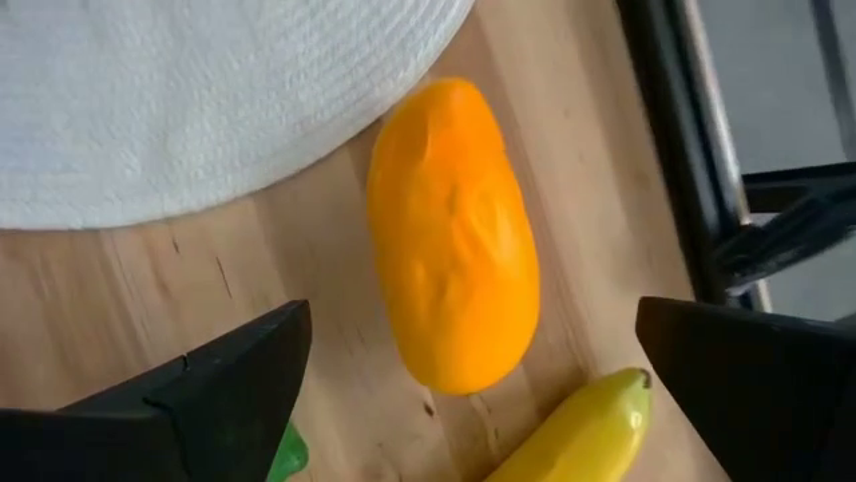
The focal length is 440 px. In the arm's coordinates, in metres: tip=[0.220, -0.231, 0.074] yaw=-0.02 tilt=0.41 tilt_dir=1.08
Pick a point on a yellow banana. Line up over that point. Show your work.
Yellow banana: pixel (581, 447)
Going straight down, the gripper lands at: (449, 300)
Offset right in the picture ≈ 0.063 m
Offset up in the picture ≈ -0.068 m
Picture right, in the arm's axes = (cos(yaw), sin(yaw)) = (cos(-0.02), sin(-0.02)) = (1.000, -0.020)
Picture up, in the arm's axes = (-sin(yaw), cos(yaw)) = (0.020, 1.000)
Move = offset right * picture right + offset up * picture up = 0.063 * (1.000, -0.020) + (-0.068) * (0.020, 1.000) = (0.062, -0.069) m
Goal = tip + move = (0.220, -0.231) + (0.062, -0.069) = (0.282, -0.300) m
Distance to move = sqrt(0.062^2 + (-0.069)^2) = 0.093 m
Lined up to begin with (within 0.02 m)? 0.093 >= 0.02, so no
